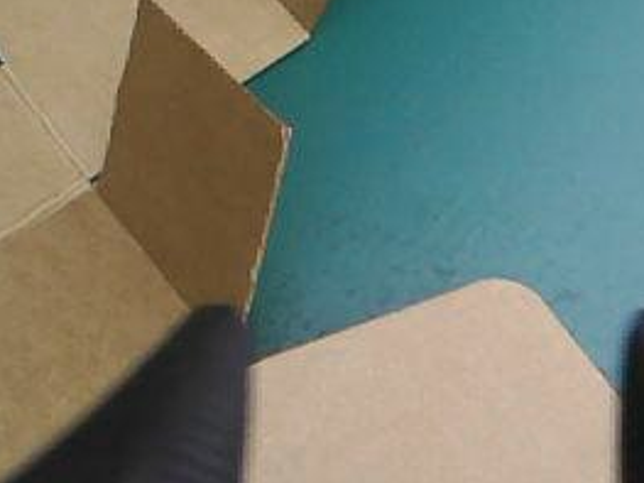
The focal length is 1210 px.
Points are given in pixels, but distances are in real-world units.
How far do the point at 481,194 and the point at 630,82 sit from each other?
0.274 ft

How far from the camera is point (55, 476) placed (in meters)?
0.09

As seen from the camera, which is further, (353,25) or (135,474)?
(353,25)

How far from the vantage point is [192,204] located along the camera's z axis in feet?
1.36

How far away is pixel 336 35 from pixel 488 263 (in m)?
0.12

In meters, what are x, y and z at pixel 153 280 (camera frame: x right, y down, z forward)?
(-0.060, 0.013, 0.448)

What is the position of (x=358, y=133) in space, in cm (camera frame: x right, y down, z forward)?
(1.4, -4.2, 47.5)

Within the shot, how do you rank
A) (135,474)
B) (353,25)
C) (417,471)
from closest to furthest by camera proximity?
(135,474)
(417,471)
(353,25)

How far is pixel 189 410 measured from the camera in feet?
0.33

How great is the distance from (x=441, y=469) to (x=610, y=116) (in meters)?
0.16

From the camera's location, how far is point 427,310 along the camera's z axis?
0.45 m

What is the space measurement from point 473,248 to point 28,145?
17.3 cm

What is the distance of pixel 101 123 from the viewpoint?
1.554ft

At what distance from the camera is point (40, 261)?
1.481 feet

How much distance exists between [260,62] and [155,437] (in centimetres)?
39.5

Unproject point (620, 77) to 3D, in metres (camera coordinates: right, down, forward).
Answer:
(0.123, -0.067, 0.488)

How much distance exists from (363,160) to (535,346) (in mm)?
97

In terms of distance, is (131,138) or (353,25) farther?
(353,25)

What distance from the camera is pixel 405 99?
481 mm

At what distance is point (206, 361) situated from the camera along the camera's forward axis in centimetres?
11.0

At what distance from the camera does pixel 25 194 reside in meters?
0.46

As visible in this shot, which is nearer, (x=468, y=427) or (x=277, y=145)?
(x=277, y=145)

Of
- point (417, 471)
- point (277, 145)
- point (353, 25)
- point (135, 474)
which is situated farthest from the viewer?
point (353, 25)
